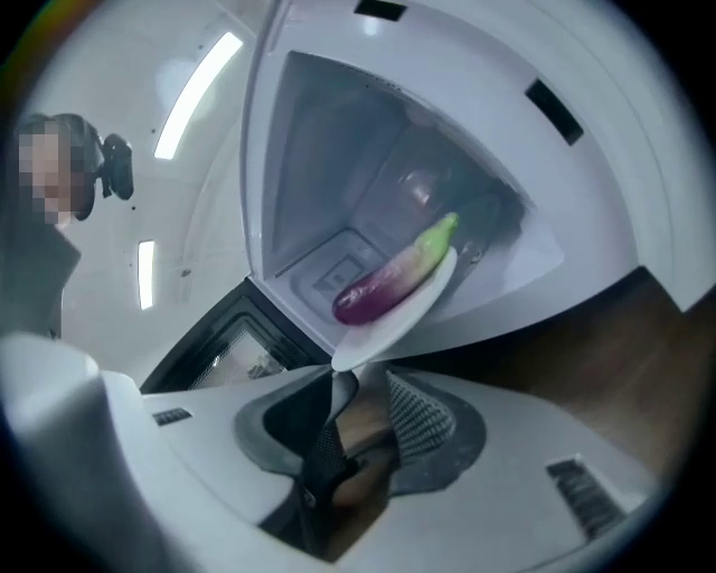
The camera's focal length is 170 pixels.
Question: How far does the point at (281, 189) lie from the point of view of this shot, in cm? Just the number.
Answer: 14.3

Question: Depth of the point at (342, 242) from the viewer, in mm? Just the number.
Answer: 391

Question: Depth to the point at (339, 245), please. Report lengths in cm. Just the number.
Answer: 38.3

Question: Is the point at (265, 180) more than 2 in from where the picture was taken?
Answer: Yes.

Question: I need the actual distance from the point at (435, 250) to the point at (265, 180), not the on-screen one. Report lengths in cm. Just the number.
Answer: 14.9

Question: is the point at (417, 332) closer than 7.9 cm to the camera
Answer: No.

